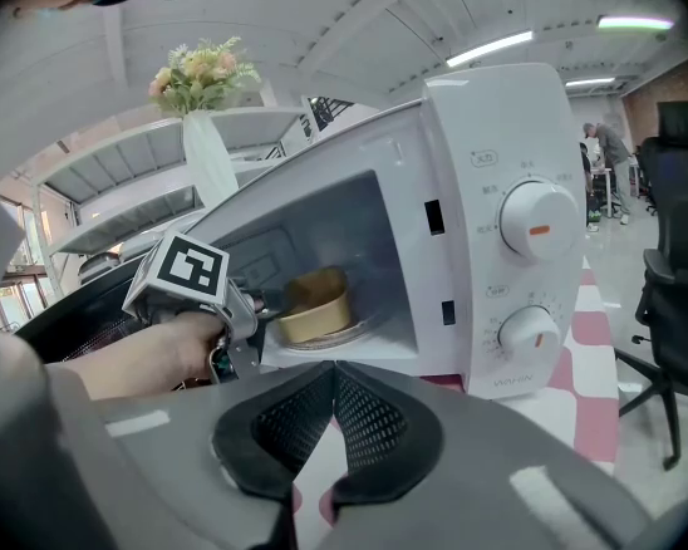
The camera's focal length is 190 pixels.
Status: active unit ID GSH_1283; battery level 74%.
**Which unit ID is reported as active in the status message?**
GSH_1283

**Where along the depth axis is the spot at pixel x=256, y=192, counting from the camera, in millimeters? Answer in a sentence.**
The spot at pixel x=256, y=192 appears at a camera distance of 153 millimeters.

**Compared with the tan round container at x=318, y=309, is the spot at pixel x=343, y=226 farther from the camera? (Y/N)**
Y

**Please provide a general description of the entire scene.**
A white microwave oven stands open on a pink and white patterned surface, with a yellowish container inside it and a hand holding a device with a black and white marker near the opening. Dark gripper fingers appear in the foreground. Behind are metal shelving, a vase of flowers, an office chair and people in a bright room with ceiling lights.

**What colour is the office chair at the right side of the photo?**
The office chair is black.

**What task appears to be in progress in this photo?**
Placing or removing a microwave container

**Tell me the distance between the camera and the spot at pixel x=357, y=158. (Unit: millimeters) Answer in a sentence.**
The spot at pixel x=357, y=158 appears at a camera distance of 118 millimeters.

